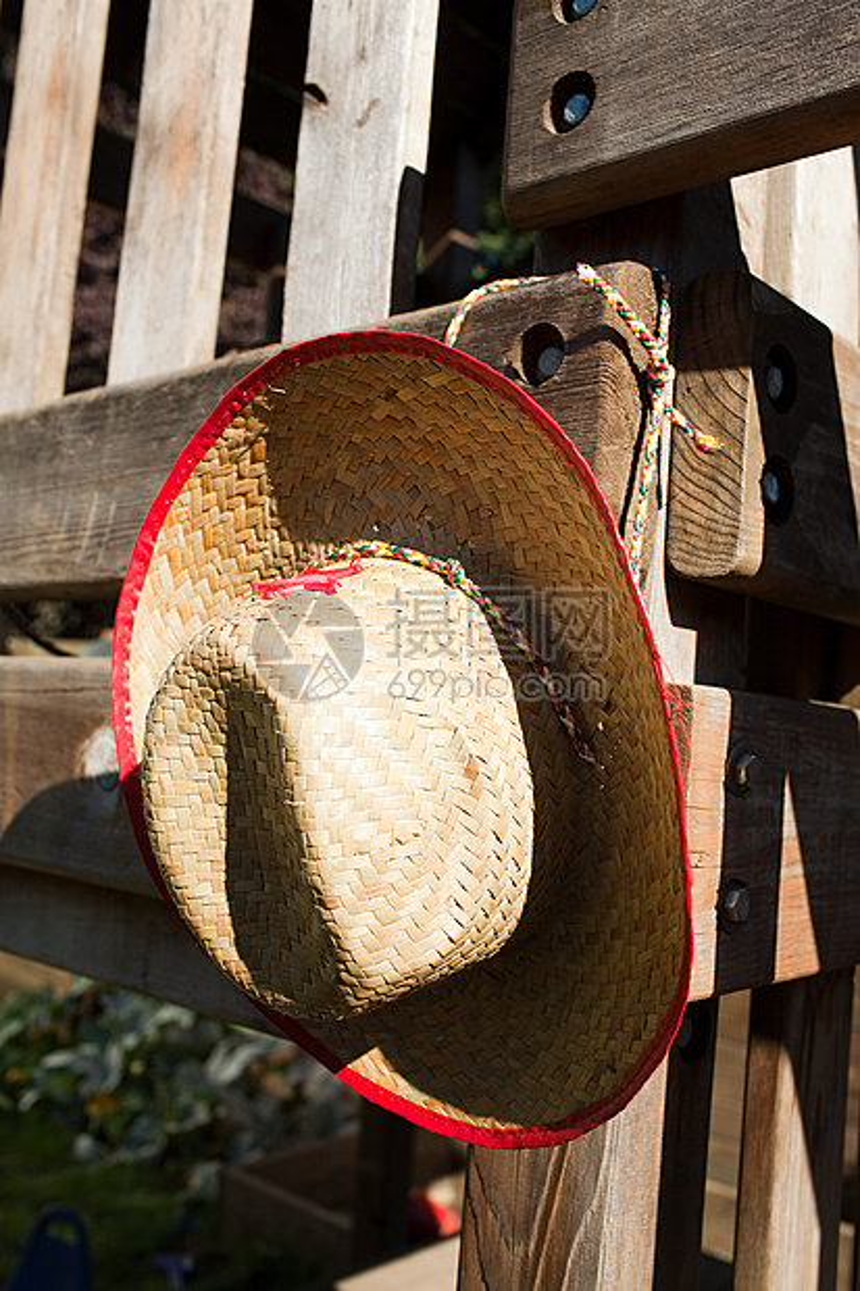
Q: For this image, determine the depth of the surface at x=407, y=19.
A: approx. 0.892 meters
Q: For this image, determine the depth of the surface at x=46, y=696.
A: approx. 1.041 meters
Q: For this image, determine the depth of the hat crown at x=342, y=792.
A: approx. 0.669 meters
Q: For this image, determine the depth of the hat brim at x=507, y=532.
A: approx. 0.720 meters
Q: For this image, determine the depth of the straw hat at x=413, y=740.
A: approx. 0.678 meters
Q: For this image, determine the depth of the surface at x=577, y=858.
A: approx. 0.723 meters
